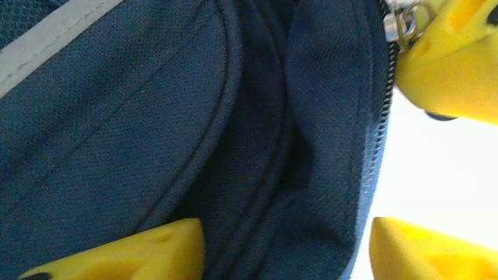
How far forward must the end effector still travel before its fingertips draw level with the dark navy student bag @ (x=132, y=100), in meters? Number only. 0.022
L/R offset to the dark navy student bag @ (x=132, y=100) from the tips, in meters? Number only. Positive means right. -0.045
